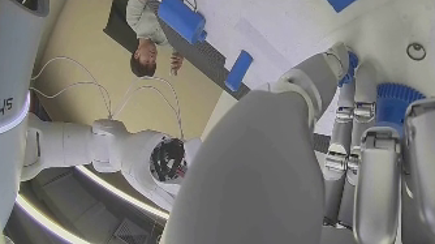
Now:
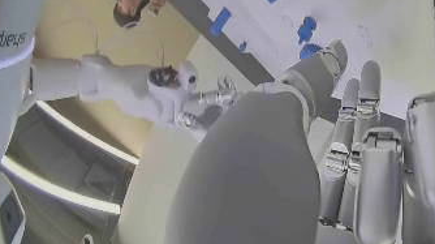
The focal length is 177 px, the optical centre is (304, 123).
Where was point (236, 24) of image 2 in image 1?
[261, 71]
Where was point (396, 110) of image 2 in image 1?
out of view
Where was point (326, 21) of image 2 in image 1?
out of view
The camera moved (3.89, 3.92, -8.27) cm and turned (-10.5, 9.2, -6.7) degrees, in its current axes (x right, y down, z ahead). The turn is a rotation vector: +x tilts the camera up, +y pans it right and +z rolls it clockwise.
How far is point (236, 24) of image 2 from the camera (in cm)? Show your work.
In image 1: (261, 71)
Lens distortion: too large to triangulate
Depth: about 26.8 cm
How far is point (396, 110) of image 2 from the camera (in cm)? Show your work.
In image 1: out of view, so can't triangulate
Depth: about 20.3 cm
